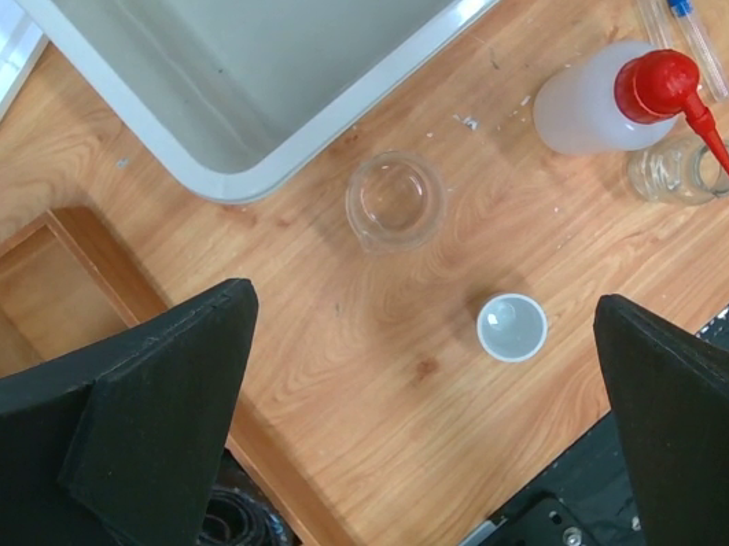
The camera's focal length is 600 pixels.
<question>Teleop here, how wide is the tiny white cup so I can set the jaws?</question>
<answer>4.6 centimeters</answer>
